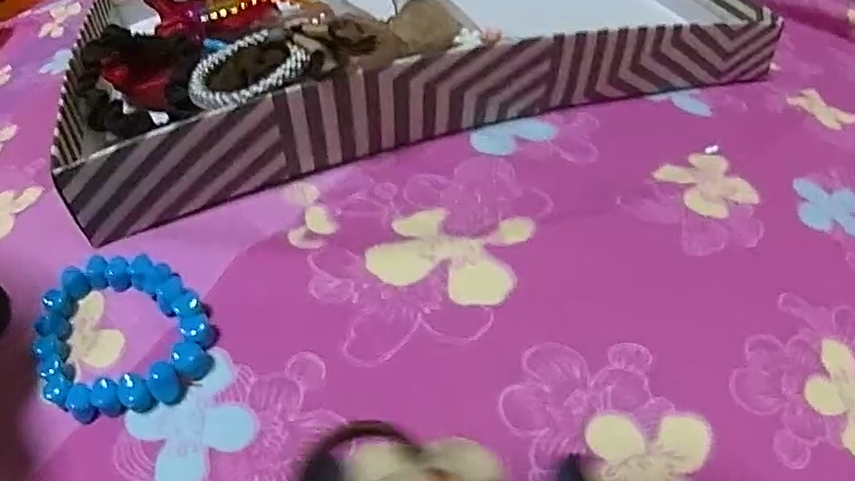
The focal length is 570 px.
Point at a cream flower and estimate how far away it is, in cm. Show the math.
Location: (475, 277)
Edges: (369, 248), (503, 262)
Span in the image = sqrt((503 - 369)^2 + (262 - 248)^2) = 135 px
Physical span ≈ 4.0 cm
Distance = focal length * physical span / span in the image = 570 * 4.0 / 135 = 16.9 cm
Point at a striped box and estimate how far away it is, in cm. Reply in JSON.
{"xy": [181, 167], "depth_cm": 16.5}
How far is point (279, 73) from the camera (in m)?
0.182
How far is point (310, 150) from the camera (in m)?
0.183
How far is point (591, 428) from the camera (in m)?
0.135
